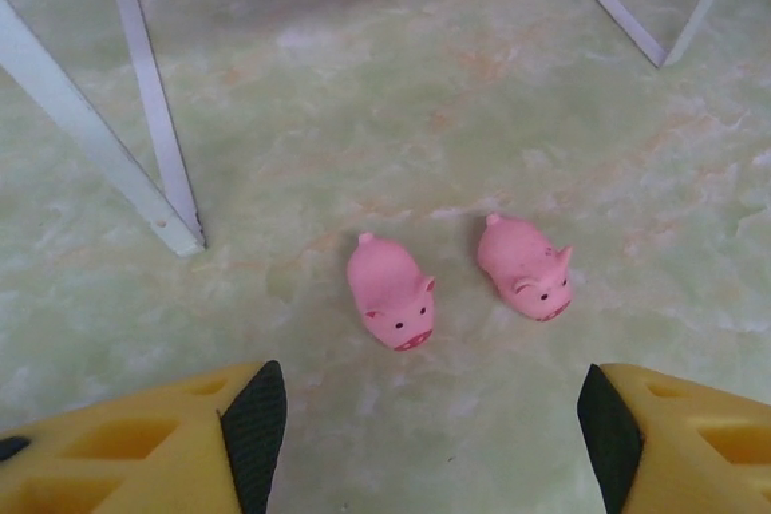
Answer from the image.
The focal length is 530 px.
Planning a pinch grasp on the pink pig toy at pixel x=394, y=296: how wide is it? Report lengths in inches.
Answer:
1.2
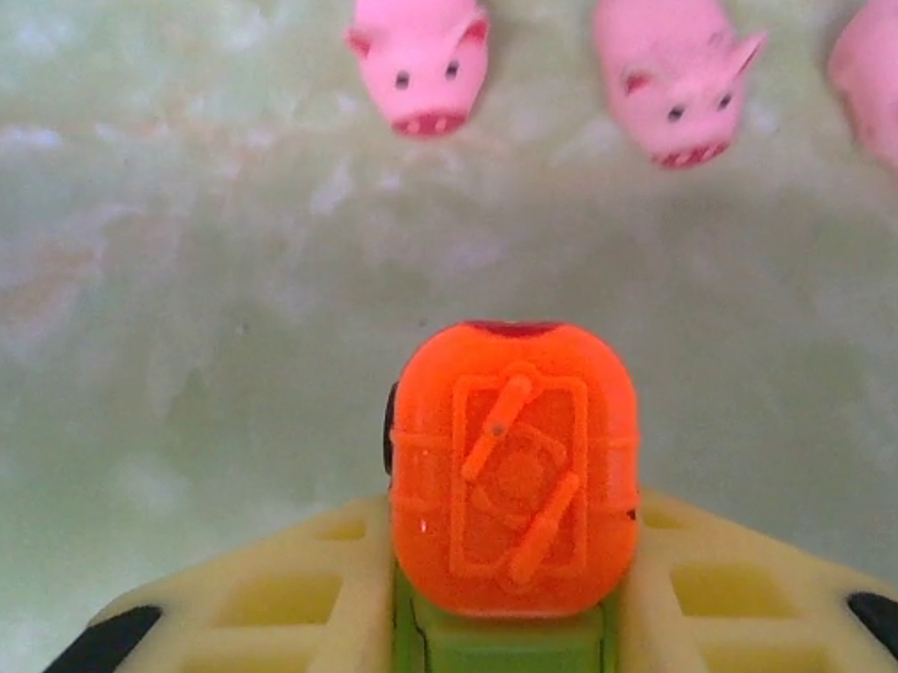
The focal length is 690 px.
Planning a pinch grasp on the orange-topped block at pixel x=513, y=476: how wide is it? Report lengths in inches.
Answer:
0.9
